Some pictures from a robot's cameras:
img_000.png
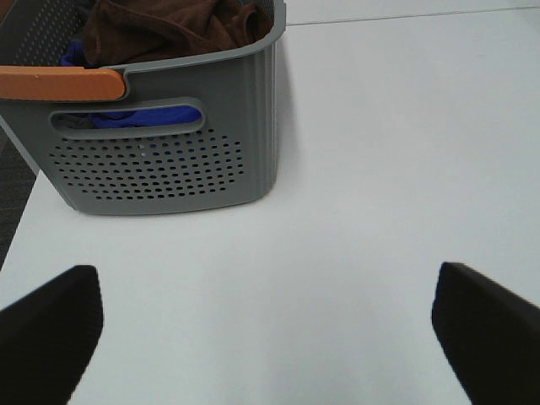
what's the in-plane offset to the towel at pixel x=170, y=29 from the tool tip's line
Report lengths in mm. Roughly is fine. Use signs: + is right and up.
[-96, 69]
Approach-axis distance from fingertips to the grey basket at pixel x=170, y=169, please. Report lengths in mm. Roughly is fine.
260
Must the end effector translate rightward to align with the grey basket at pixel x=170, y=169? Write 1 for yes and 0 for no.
0
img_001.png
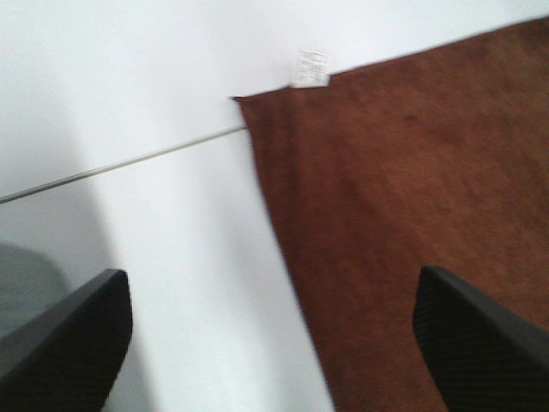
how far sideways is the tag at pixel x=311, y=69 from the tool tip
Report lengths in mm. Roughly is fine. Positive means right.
37
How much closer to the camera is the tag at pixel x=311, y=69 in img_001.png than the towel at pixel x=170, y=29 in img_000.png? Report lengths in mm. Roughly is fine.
70
